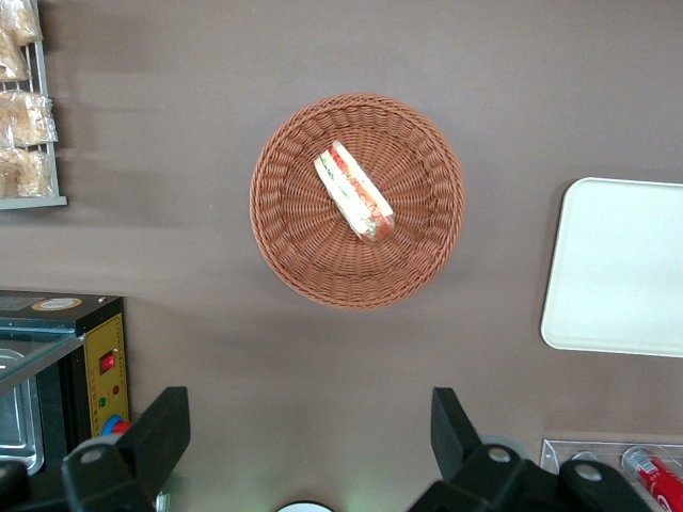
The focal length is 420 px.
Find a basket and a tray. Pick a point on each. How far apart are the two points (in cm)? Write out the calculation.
Basket: pixel (288, 244), depth ≈ 61.4 cm
Tray: pixel (619, 267), depth ≈ 62.5 cm
Offset in the image plane ≈ 50.2 cm
Depth offset = 62.5 - 61.4 = 1.1 cm
Total distance = √(offset in the image plane² + depth offset²) = √(50.2² + 1.1²) = 50.2 cm
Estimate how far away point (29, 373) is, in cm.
46.3
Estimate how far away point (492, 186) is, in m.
0.61
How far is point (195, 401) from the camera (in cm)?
69.0
